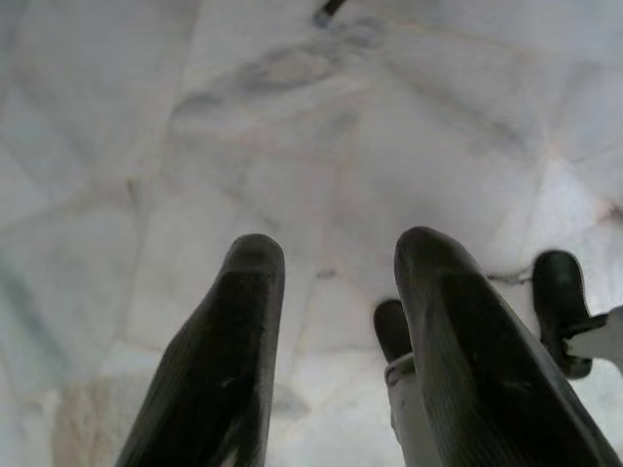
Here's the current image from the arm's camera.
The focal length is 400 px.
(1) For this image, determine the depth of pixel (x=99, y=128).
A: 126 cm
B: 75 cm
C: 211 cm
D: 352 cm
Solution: B
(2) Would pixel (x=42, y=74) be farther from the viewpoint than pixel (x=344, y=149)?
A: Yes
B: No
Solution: A
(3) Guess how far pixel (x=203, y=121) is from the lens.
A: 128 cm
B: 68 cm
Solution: B
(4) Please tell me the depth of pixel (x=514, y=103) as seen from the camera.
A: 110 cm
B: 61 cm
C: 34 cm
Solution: B
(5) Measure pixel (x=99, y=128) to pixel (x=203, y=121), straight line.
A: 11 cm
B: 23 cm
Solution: B
